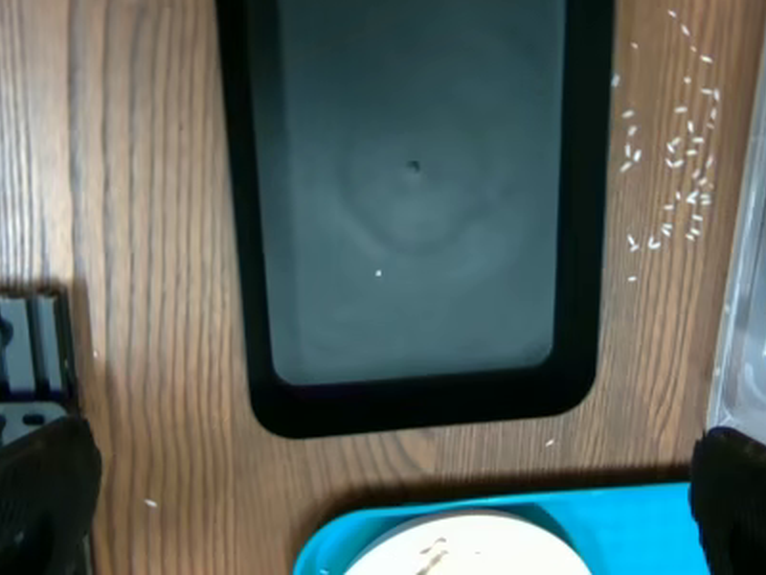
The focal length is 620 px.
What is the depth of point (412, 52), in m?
0.325
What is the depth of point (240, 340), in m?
0.349
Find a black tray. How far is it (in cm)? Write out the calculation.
Position in the image: (416, 156)
Edge pixels: (232, 161), (606, 161)
Apparent size = 606 - 232 = 374 px
True size: about 20.5 cm
Depth = focal length * true size / apparent size = 620 * 20.5 / 374 = 34.0 cm
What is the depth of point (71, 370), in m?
0.335
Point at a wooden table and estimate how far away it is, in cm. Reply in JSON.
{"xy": [150, 173], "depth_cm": 32.3}
